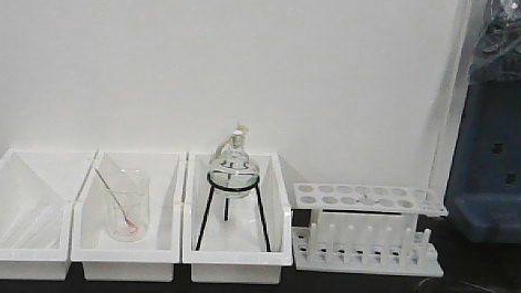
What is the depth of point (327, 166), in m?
0.95
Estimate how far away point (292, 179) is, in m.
0.97
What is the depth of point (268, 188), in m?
0.95
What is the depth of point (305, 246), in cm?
86.8
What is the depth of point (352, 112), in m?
0.91
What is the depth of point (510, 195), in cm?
92.8
